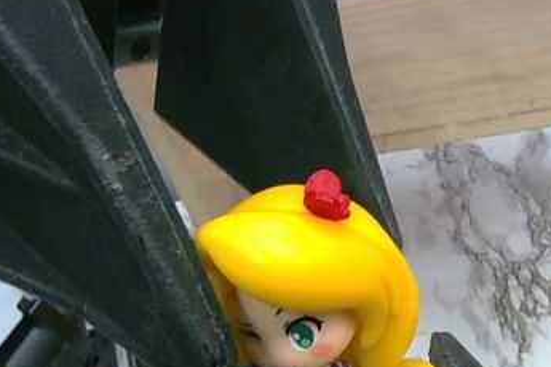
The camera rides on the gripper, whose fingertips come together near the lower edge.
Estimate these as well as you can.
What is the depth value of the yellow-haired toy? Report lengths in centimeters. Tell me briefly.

Depth: 9.5 cm.

